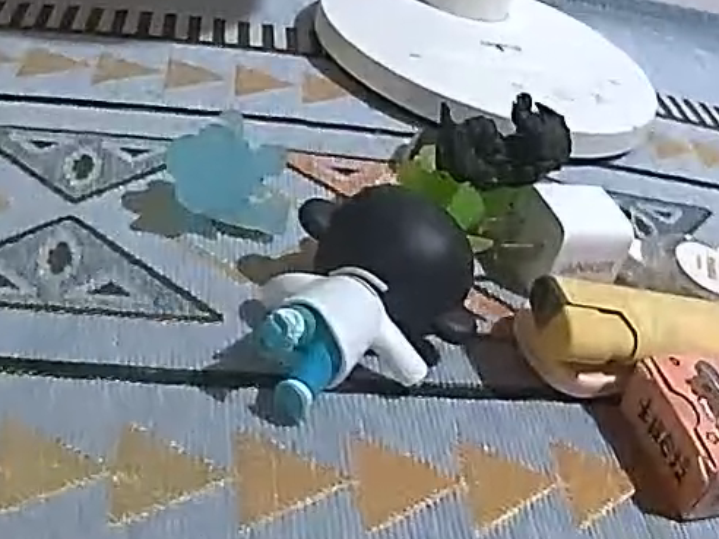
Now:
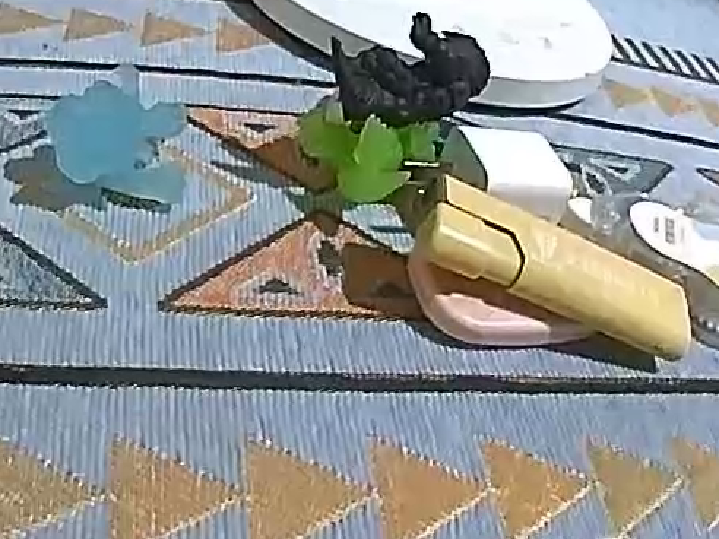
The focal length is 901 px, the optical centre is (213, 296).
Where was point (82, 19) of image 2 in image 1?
[179, 69]
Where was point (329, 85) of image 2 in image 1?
[405, 136]
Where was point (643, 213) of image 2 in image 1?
[687, 253]
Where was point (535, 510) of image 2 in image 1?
[599, 500]
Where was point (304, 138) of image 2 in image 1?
[395, 186]
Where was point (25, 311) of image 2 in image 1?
[152, 322]
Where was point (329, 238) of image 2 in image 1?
hidden
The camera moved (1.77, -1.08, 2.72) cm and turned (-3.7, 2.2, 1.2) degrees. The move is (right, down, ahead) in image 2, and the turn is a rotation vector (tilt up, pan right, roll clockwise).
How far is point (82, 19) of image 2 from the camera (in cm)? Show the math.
Match in image 1: (179, 69)
Lens distortion: too large to triangulate
Depth ≈ 30.2 cm
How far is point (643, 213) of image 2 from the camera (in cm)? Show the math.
Match in image 1: (687, 253)
Lens distortion: too large to triangulate
Depth ≈ 24.1 cm
